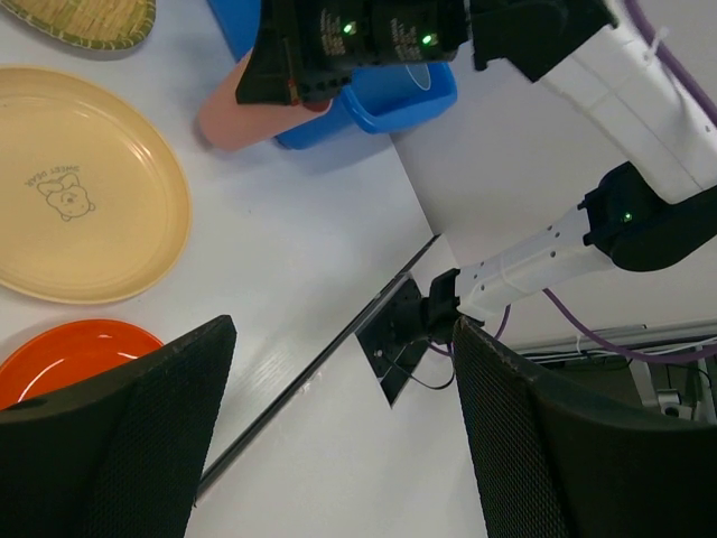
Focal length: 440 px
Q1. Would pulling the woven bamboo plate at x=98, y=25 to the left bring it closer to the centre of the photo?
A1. no

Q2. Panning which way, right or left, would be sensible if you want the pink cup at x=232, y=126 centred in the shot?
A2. left

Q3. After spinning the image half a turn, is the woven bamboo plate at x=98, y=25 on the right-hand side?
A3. yes

